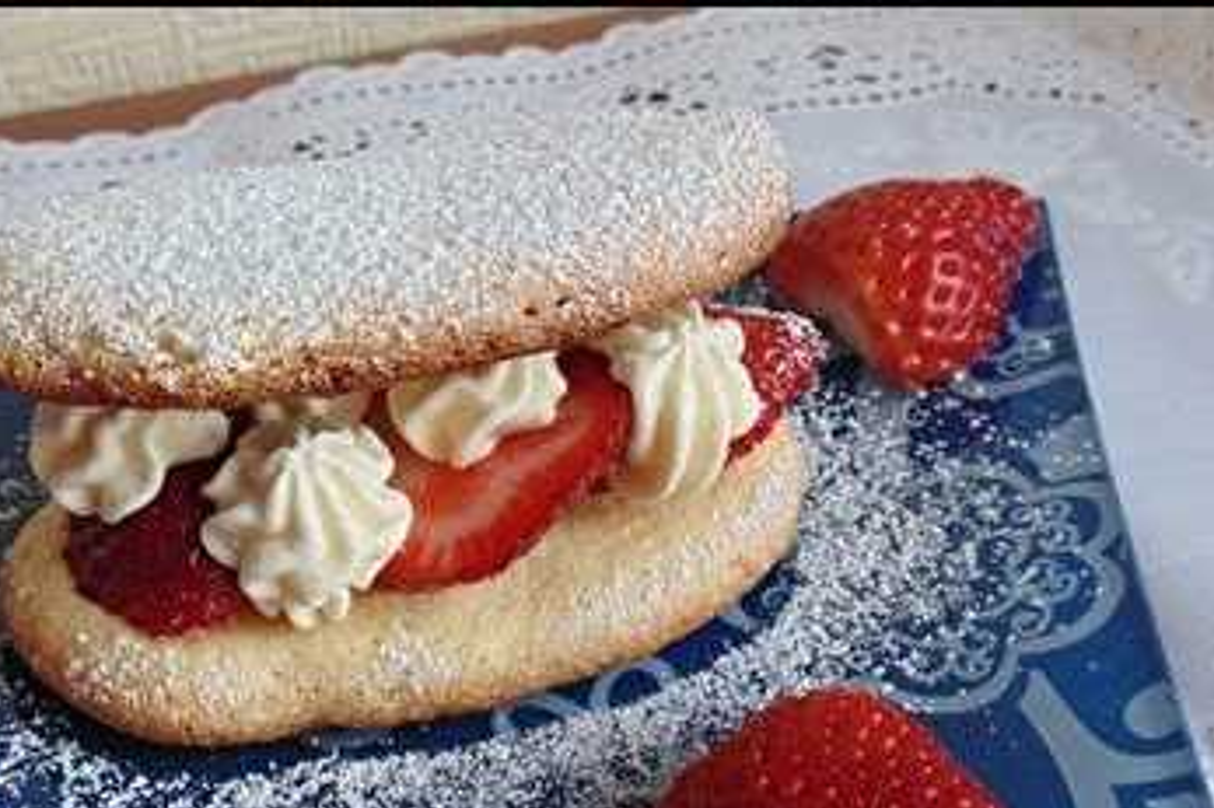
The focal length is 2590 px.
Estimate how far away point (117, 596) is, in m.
0.294
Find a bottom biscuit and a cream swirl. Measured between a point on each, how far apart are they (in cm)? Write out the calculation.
Bottom biscuit: at (432, 634), depth: about 28.9 cm
Cream swirl: at (306, 515), depth: about 28.5 cm
Offset across the image: about 1.9 cm
Depth offset = 28.9 - 28.5 = 0.4 cm
Total distance = sqrt(offset across the image^2 + depth offset^2) = sqrt(1.9^2 + 0.4^2) = 1.9 cm
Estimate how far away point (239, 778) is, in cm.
28.4
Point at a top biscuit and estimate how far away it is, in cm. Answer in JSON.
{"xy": [369, 260], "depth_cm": 27.6}
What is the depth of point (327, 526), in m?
0.287
